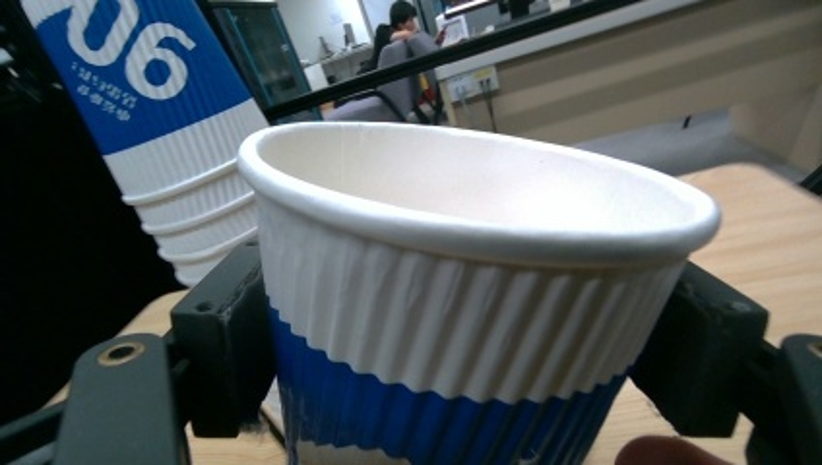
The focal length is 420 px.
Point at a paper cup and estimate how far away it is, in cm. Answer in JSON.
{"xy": [466, 291], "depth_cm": 5.0}
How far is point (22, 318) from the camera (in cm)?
98.9
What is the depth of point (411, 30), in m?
3.586
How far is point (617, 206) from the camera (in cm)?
9.0
